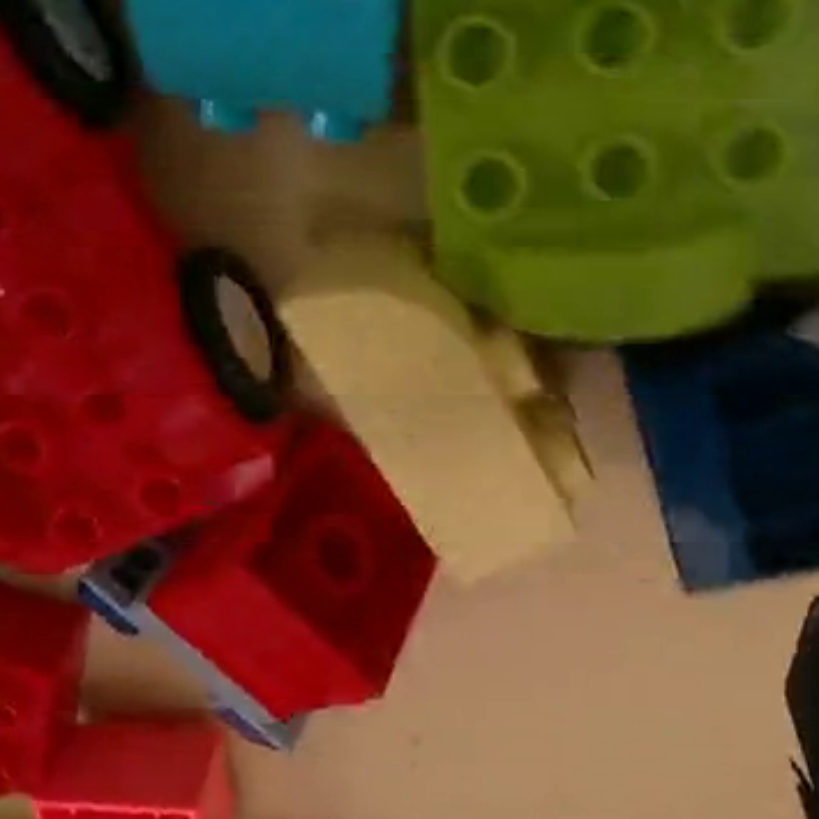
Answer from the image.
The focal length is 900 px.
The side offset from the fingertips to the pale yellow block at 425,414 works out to 1.0 cm to the right.
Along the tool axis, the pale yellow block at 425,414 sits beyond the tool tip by 3.1 cm.
